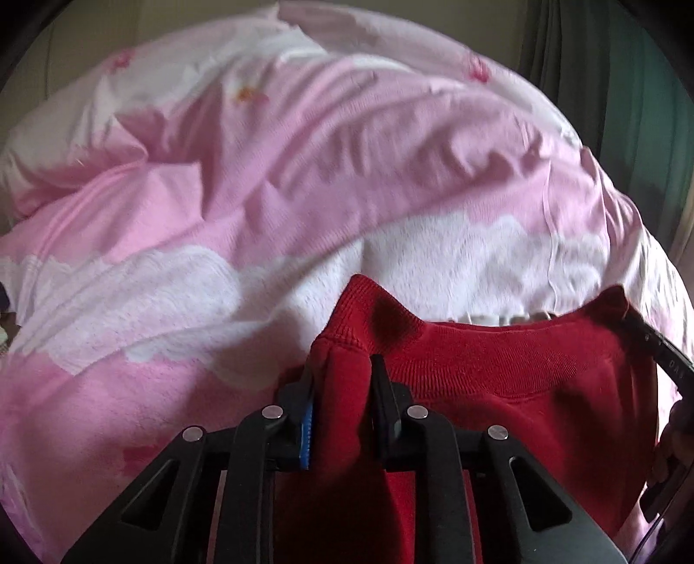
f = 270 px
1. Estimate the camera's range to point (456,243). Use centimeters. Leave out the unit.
19.7
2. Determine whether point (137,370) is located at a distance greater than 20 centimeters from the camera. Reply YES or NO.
NO
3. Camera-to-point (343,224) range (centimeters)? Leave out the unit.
22.3
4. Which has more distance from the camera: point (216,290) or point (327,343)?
point (216,290)
